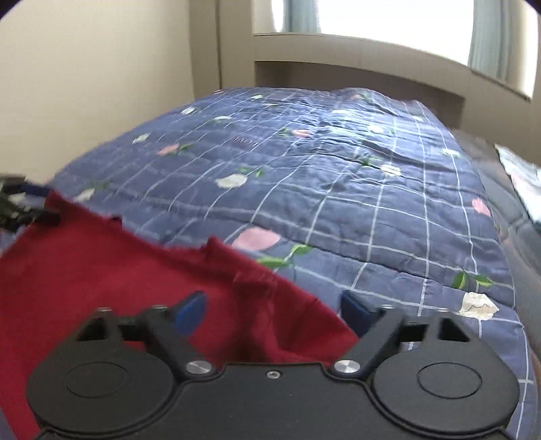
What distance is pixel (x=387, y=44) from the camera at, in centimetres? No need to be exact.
I'd say 102 cm.
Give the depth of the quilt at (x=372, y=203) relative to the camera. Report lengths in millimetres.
I'd say 306 mm.
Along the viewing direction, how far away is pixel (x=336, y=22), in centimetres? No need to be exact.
135 cm.
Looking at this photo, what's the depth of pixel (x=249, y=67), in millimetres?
It's about 1419 mm away.
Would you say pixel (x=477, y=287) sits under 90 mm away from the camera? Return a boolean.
false
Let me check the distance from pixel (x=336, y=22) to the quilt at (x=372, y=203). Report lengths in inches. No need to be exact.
~74 in
